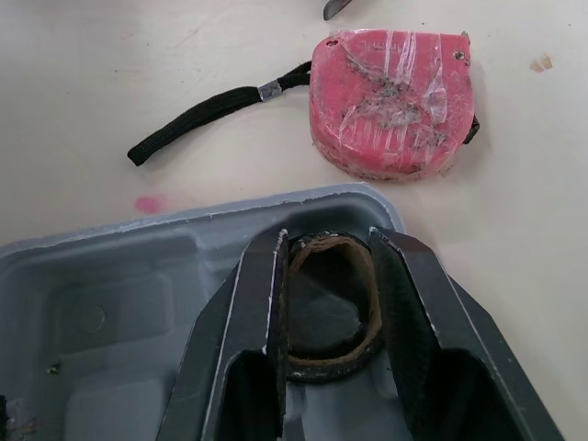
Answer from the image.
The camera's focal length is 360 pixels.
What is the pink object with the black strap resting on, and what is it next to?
It is resting on the pale tabletop next to the grey container.
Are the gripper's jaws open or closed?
Open, with a gap between them.
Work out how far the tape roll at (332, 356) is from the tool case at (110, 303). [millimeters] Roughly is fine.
65 mm
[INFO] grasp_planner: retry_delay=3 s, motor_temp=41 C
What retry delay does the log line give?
3 s
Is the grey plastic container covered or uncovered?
The grey container is uncovered, with its inside showing.
